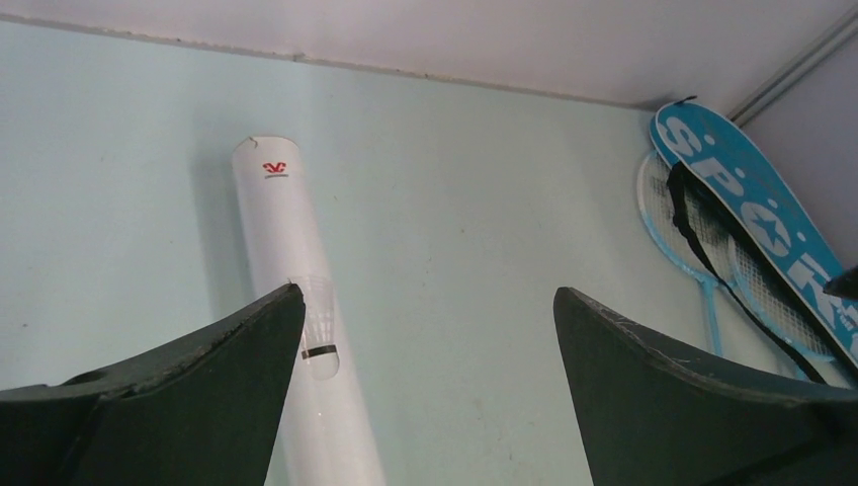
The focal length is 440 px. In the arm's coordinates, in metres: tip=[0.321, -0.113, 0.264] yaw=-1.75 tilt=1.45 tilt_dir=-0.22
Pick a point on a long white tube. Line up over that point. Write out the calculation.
Long white tube: at (326, 432)
Where the gripper would land: (349, 411)
Offset right in the picture ≈ -0.015 m
Offset up in the picture ≈ -0.015 m
Picture right, in the arm's axes = (cos(yaw), sin(yaw)) = (cos(-1.75), sin(-1.75)) = (-0.178, -0.984)
Picture up, in the arm's axes = (-sin(yaw), cos(yaw)) = (0.984, -0.178)
Move = offset right × picture right + offset up × picture up = -0.015 × (-0.178, -0.984) + (-0.015) × (0.984, -0.178) = (-0.012, 0.017) m
Target = tip + move = (0.321, -0.113) + (-0.012, 0.017) = (0.309, -0.096) m
Length of the move = √((-0.012)² + 0.017²) = 0.021 m
Lined up already (within 0.02 m)? 0.021 ≥ 0.02, so no
